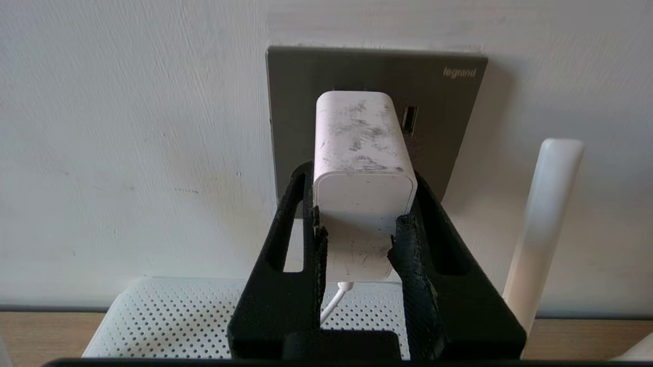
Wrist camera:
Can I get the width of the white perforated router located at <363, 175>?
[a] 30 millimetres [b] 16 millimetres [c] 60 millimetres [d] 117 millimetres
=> [a]
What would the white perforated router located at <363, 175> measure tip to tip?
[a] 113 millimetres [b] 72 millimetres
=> [b]
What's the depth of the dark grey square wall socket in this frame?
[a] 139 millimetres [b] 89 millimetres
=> [a]
